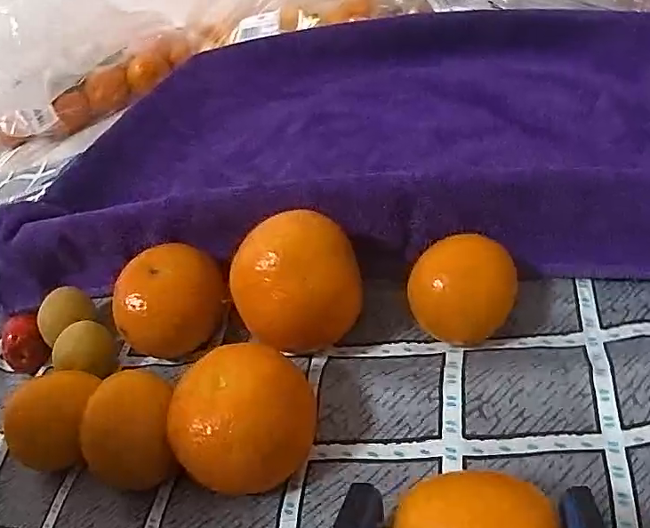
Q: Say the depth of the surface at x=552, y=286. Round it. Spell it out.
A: seventeen centimetres
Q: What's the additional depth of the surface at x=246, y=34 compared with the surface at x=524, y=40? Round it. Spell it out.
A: twelve centimetres
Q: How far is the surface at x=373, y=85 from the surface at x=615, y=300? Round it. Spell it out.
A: twenty-one centimetres
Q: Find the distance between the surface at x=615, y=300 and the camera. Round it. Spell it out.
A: fifteen centimetres
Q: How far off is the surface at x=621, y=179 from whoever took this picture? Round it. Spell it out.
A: fifteen centimetres
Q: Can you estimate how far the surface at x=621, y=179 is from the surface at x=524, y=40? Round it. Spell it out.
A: twenty centimetres
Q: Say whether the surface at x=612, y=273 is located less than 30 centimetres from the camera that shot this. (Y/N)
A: Y
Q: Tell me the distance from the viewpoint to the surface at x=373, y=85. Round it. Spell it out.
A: thirty-two centimetres
